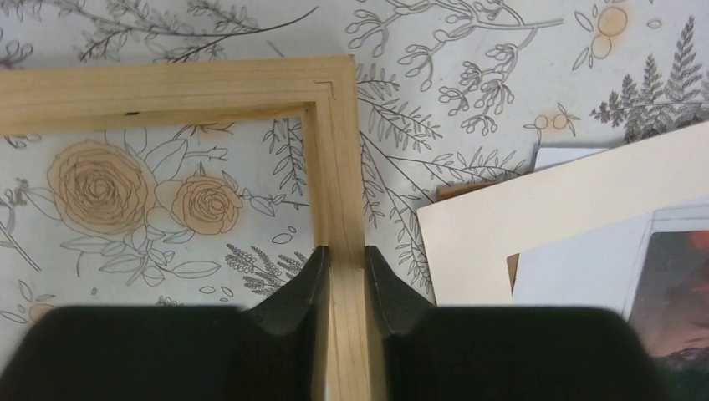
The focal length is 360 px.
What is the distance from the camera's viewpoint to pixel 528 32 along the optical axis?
14.4cm

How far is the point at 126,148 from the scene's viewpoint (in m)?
0.14

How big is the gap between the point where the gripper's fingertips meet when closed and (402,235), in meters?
0.03

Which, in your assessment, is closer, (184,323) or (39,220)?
(184,323)

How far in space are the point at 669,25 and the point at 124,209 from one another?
0.24 metres

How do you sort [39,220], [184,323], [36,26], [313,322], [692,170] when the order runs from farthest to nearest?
[692,170], [39,220], [36,26], [313,322], [184,323]

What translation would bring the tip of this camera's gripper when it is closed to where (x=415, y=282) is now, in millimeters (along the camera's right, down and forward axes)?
(31, 19, 24)

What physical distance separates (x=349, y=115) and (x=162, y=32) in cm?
7.4

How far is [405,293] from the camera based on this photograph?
0.09m

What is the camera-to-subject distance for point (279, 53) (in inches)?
5.33

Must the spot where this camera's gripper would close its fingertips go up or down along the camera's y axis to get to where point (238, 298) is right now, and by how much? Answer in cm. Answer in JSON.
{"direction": "down", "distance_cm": 2.5}

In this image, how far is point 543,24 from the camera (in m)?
0.14

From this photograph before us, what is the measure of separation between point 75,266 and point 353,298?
11.9cm

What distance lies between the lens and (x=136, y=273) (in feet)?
0.51

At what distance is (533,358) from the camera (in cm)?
3.1

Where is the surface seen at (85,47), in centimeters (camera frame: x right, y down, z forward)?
(-9.7, -5.6, 12.7)

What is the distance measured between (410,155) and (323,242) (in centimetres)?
5.2

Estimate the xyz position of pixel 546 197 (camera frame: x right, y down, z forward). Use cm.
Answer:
(8.7, -0.3, 16.3)

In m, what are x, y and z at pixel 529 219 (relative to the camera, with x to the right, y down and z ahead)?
(0.080, 0.007, 0.165)

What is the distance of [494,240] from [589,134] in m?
0.06

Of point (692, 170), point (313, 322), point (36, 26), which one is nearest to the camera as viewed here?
point (313, 322)

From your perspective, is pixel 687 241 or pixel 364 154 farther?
pixel 687 241

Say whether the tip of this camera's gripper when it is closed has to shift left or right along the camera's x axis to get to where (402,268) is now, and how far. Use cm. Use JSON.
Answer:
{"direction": "right", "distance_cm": 2.4}

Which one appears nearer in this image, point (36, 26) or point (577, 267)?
point (36, 26)

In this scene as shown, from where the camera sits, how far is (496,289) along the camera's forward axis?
0.17 m

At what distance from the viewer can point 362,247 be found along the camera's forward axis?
142 millimetres

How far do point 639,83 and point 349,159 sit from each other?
13.4cm
